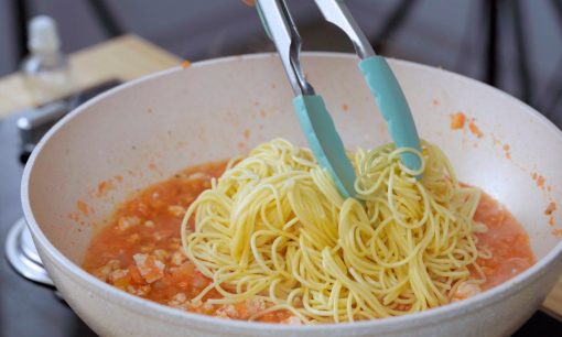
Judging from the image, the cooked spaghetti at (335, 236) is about 7.1 in long.
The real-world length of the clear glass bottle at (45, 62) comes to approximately 2.8 in.
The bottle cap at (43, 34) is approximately 1.1 in in width.
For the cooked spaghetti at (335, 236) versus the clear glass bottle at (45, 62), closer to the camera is the cooked spaghetti.
